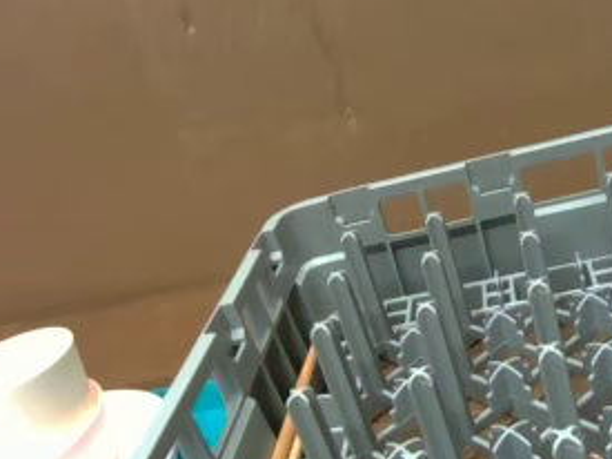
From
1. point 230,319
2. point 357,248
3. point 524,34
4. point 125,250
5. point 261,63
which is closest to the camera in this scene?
point 230,319

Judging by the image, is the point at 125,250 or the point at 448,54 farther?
the point at 125,250

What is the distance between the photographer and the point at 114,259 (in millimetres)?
714

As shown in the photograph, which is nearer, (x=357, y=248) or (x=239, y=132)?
(x=357, y=248)

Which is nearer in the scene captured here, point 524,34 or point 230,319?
point 230,319

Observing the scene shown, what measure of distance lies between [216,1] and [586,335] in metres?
0.376

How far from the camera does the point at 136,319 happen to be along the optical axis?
2.229 ft

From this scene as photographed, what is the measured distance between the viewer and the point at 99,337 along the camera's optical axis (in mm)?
678

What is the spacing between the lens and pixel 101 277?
2.387ft

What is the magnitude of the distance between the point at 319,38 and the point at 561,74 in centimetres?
18.9

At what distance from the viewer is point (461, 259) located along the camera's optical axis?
48.6cm

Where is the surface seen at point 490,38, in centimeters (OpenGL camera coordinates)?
(14.0, 14.4, -54.3)

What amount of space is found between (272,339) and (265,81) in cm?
25.3

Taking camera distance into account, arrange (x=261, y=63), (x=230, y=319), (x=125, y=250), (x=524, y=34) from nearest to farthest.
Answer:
(x=230, y=319) → (x=524, y=34) → (x=261, y=63) → (x=125, y=250)

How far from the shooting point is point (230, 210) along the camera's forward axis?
0.660 metres

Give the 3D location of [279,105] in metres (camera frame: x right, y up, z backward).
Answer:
(-0.020, 0.101, -0.606)

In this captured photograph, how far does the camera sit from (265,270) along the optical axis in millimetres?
442

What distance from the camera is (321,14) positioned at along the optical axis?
565 mm

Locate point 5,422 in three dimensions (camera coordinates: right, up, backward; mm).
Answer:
(-158, -103, -396)

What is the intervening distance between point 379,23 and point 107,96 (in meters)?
0.241

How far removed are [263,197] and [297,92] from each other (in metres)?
0.100

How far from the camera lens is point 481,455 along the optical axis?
35.3 centimetres

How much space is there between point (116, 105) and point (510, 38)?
0.331 metres
